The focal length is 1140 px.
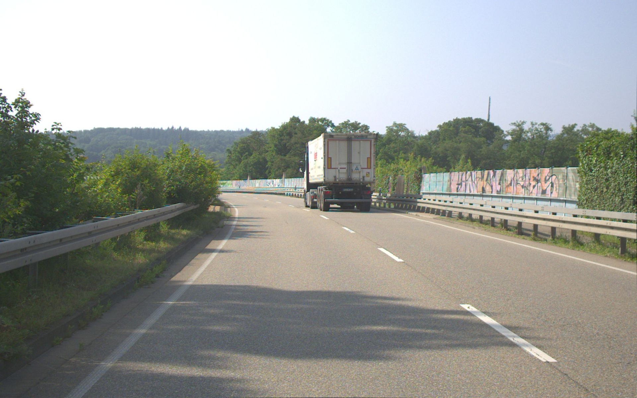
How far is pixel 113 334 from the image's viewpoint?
37.8 feet

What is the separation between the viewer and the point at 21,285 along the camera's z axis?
39.6 ft

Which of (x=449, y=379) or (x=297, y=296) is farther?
(x=297, y=296)

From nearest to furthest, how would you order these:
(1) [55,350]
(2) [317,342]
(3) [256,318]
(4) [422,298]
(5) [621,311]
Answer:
(1) [55,350] < (2) [317,342] < (3) [256,318] < (5) [621,311] < (4) [422,298]

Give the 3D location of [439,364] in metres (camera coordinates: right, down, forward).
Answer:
(1.05, 1.43, 9.69)

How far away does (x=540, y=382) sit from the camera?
879 centimetres

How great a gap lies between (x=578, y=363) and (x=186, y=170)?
2152cm

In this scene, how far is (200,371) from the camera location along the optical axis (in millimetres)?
9190

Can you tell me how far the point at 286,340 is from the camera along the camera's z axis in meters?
11.1

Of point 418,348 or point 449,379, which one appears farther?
point 418,348

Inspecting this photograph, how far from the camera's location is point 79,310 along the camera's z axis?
1188 centimetres

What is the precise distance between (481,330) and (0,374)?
5311 mm

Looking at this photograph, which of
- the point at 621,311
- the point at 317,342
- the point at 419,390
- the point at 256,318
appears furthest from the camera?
the point at 621,311

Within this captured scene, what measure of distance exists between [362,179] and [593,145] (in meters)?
18.5

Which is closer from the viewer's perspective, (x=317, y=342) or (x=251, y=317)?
(x=317, y=342)

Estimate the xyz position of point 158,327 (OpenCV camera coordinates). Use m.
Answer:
(-1.67, 1.39, 12.00)

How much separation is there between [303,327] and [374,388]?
3668 millimetres

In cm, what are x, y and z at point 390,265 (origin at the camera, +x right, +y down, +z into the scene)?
(136, 129, 2096)

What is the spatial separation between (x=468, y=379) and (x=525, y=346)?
1980 millimetres

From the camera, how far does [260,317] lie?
12.9 meters

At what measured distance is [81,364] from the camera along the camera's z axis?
956 cm

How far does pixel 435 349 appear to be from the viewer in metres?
10.5

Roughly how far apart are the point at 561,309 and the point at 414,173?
214 ft
